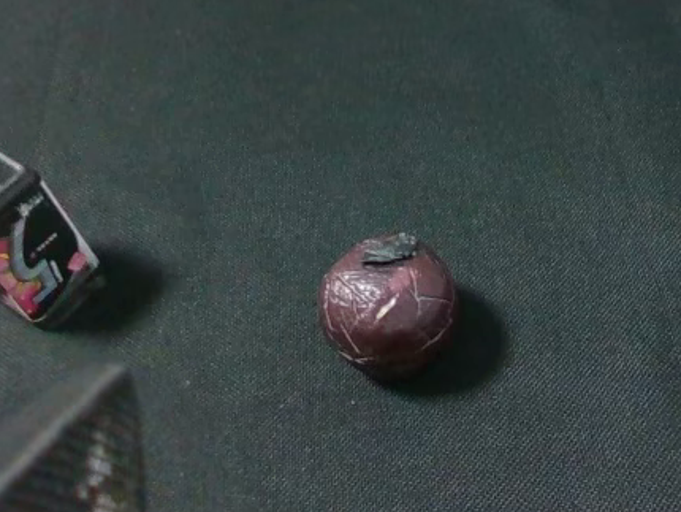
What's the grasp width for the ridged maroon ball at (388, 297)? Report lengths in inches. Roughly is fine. The ridged maroon ball at (388, 297): about 2 in.
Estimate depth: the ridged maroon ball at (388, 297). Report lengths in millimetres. Its depth is about 391 mm.
